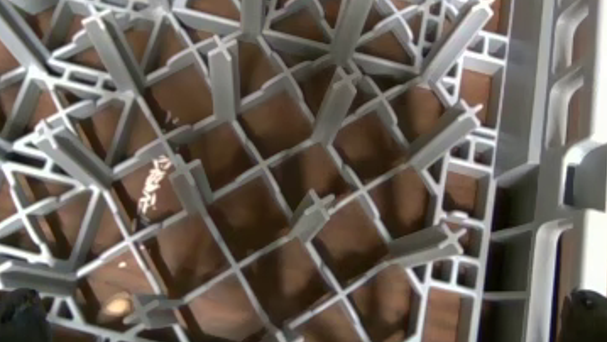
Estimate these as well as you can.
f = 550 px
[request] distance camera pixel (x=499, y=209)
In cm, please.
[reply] 30.3
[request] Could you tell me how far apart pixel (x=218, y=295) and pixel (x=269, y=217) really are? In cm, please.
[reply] 4.7
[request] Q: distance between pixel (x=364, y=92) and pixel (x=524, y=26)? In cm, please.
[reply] 10.0
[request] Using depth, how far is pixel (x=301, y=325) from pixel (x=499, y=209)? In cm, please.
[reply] 12.4
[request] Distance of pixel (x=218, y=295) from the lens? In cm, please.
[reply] 28.7
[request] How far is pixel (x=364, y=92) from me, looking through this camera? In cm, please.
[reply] 31.1
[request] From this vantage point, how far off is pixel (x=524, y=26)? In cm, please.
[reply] 31.1
